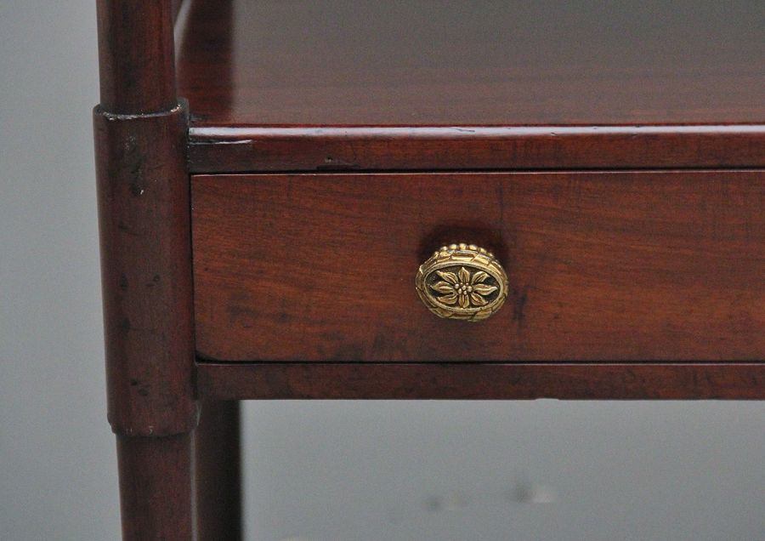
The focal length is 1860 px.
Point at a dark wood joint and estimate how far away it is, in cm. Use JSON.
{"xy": [147, 270], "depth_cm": 63.5}
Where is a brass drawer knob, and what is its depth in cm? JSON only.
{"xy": [462, 282], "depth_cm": 63.5}
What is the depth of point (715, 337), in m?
0.65
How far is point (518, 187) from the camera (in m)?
0.63
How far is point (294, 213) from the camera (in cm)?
63.5
